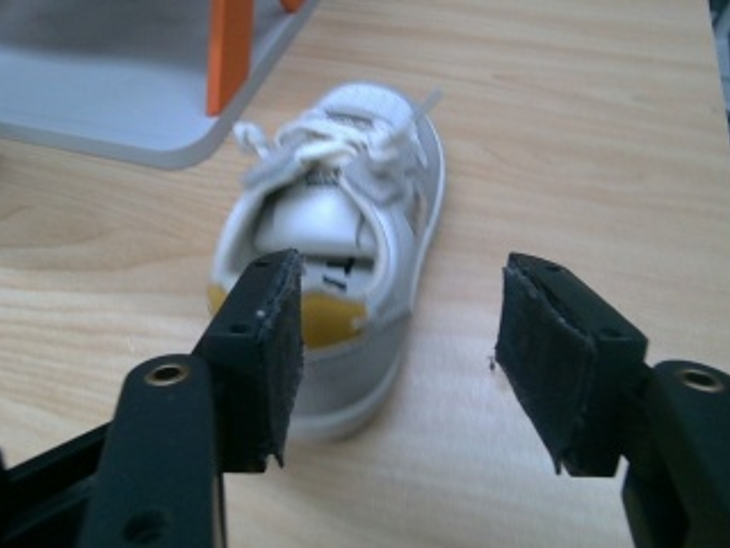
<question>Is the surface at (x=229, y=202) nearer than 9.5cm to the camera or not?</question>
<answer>no</answer>
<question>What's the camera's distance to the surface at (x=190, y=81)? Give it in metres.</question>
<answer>0.274m</answer>
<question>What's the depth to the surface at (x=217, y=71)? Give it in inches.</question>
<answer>9.6in</answer>
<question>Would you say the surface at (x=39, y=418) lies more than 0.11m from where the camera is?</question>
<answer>yes</answer>
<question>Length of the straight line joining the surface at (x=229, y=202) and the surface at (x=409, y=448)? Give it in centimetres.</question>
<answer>14.0cm</answer>
